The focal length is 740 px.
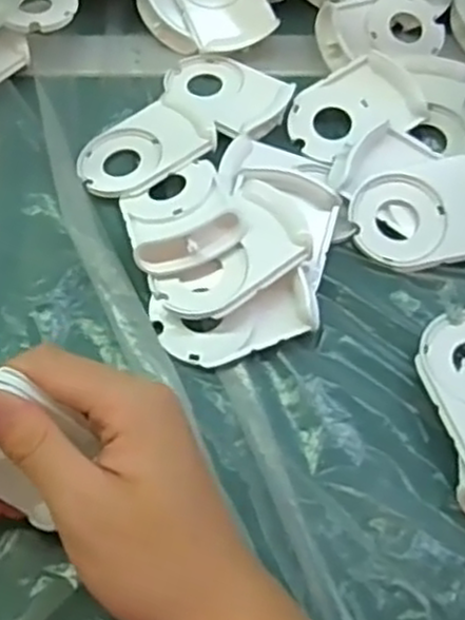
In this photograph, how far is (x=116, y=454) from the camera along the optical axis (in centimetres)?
28.1

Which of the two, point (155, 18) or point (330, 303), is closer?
point (330, 303)

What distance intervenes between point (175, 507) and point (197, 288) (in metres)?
0.14

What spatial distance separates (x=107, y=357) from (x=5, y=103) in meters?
0.19

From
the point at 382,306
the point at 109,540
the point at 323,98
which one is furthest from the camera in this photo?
the point at 323,98

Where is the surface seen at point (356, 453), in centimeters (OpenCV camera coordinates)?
(5.5, 6.3, 36.9)

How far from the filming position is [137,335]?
370mm

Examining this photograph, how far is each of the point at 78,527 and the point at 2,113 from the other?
27.8cm

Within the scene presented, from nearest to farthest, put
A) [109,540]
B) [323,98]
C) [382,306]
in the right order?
[109,540] → [382,306] → [323,98]

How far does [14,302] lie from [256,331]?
0.412ft

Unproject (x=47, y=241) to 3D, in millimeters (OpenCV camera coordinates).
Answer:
(-102, -38, 401)

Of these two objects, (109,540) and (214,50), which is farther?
(214,50)

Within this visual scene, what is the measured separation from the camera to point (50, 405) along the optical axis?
0.29m

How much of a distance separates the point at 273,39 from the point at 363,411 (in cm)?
26.7

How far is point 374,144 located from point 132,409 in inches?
9.27

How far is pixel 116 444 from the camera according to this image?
0.924 ft

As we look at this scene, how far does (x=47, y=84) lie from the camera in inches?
18.04

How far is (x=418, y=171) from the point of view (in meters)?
0.43

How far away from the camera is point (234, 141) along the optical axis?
430 millimetres

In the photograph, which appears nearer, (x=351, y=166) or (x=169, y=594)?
(x=169, y=594)

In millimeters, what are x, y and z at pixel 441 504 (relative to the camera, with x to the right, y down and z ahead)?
(90, 82, 364)

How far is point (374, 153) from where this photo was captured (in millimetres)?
436

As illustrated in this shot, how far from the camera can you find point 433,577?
0.34 meters
